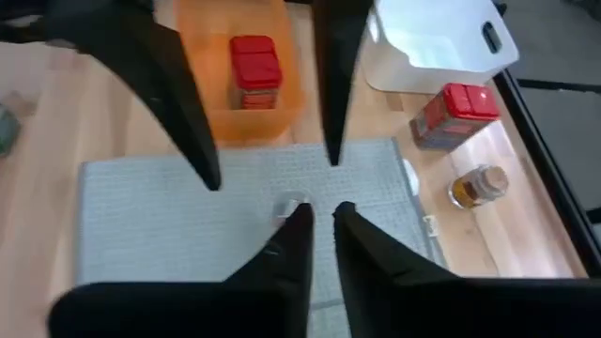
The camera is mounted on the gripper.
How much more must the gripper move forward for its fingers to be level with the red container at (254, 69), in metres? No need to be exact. about 0.22m
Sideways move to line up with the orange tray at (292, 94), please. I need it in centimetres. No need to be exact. left 2cm
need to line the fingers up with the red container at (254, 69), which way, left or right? left
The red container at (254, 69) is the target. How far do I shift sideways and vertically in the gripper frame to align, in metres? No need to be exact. left 0.06m / up 0.04m
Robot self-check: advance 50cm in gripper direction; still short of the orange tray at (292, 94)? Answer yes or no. no
